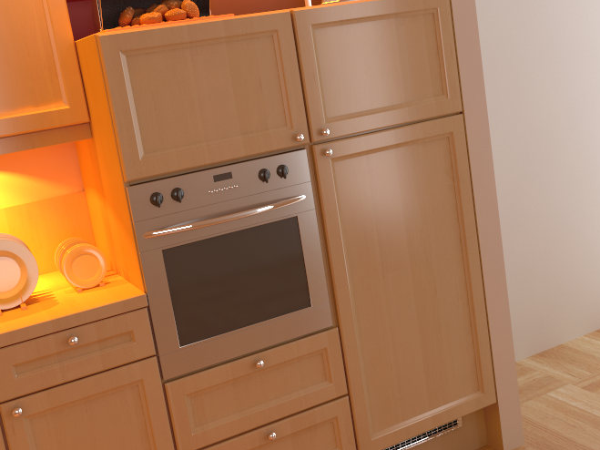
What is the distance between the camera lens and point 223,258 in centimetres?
243

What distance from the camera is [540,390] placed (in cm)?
349

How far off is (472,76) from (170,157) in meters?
1.11

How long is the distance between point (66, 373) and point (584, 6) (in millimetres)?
2863

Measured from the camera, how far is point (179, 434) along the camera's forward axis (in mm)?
2435

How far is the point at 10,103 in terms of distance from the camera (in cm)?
236

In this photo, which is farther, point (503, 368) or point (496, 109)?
point (496, 109)

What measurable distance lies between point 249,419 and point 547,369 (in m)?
1.71

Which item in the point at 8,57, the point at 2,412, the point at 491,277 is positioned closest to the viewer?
the point at 2,412

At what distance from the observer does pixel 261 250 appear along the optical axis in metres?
2.49

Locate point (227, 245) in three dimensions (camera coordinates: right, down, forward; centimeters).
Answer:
(-22, 6, 243)

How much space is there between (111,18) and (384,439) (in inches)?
65.0

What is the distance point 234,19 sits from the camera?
7.71ft

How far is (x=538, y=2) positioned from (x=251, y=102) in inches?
72.1

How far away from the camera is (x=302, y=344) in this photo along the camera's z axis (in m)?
2.59

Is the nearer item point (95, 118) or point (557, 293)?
point (95, 118)

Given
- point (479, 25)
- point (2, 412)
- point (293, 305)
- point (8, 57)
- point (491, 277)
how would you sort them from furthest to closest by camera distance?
point (479, 25) → point (491, 277) → point (293, 305) → point (8, 57) → point (2, 412)

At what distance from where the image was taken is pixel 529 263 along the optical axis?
3.78 meters

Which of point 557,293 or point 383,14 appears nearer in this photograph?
point 383,14

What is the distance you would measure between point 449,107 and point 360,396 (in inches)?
40.2

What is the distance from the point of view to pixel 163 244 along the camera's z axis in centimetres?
234

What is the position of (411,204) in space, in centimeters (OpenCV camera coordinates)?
(38, -7, 272)

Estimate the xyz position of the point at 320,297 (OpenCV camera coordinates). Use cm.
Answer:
(6, 23, 260)
